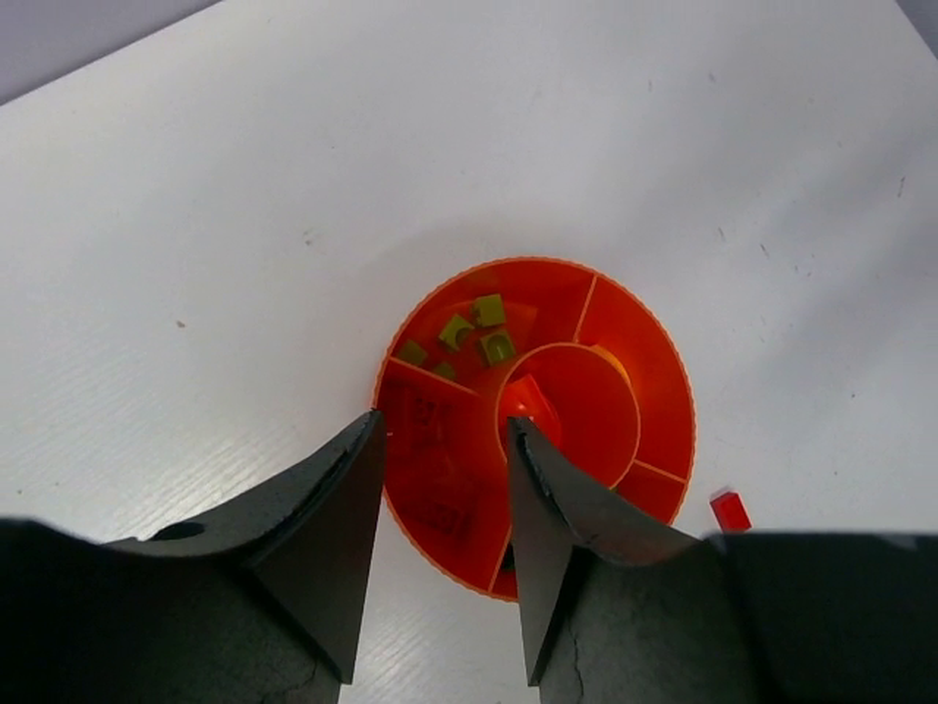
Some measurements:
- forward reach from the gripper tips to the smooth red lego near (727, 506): 3.1 inches
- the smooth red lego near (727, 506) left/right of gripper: right
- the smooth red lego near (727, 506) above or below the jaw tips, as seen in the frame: below
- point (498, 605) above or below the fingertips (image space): below
